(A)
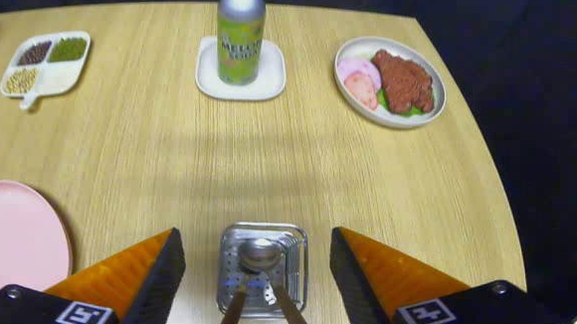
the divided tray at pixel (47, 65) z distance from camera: 40.5 centimeters.
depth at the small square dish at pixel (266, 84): 46.7 centimeters.
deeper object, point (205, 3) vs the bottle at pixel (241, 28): Point (205, 3).
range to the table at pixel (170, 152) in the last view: 39.6 centimeters.
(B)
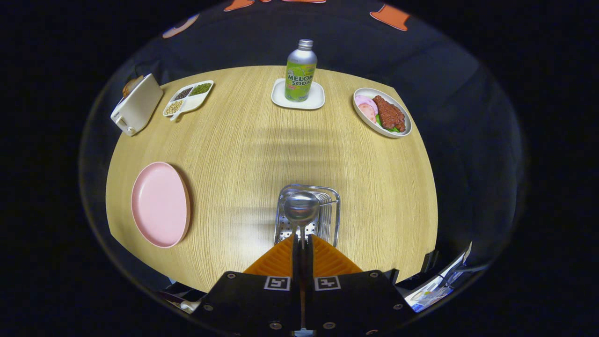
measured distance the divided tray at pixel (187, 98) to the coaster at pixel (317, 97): 38.1 centimeters.
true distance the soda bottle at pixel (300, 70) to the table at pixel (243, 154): 22.5 centimeters.
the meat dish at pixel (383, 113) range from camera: 33.8 centimeters.
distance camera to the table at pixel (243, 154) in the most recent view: 28.5 centimeters.
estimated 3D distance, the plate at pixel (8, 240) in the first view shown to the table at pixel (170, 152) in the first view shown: 26.5 centimeters.
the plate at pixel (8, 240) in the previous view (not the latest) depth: 28.6 centimeters.
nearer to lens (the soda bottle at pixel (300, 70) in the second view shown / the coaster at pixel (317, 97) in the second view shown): The soda bottle.
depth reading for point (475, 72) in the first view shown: 85.9 centimeters.
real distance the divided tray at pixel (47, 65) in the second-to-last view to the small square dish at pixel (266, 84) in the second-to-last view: 37.0 centimeters.
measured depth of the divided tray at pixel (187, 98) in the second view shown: 29.7 centimeters.
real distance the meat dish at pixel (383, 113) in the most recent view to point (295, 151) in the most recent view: 27.0 centimeters.
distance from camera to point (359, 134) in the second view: 33.6 centimeters.
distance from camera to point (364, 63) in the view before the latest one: 49.5 centimeters.
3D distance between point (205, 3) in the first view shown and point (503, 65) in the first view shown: 83.9 centimeters.
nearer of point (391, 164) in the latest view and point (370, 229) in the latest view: Point (370, 229) in the latest view.
